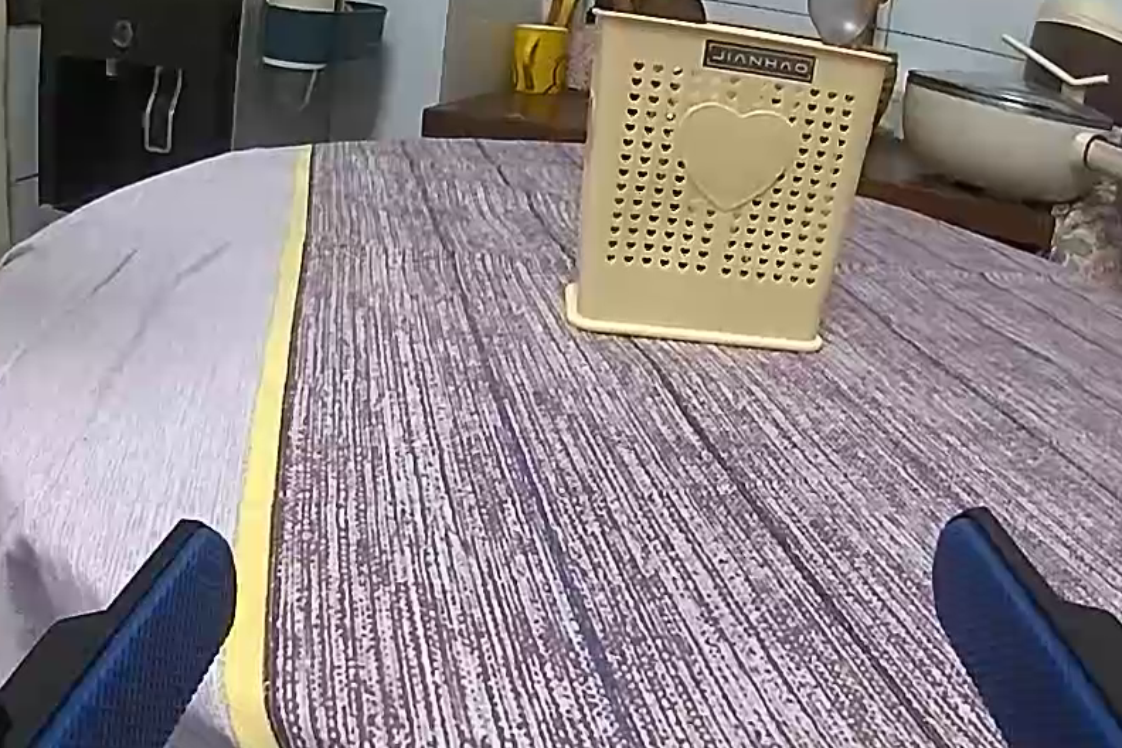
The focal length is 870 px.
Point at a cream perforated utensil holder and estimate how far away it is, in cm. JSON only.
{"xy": [720, 196], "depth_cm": 40.9}
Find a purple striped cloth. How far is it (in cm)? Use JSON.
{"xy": [666, 529], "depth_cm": 27.4}
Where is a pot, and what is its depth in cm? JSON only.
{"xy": [1006, 139], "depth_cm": 91.3}
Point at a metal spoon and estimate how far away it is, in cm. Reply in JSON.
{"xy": [836, 0], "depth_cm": 42.5}
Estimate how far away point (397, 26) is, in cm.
112.3
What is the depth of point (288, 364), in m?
0.349
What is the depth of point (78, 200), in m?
1.013
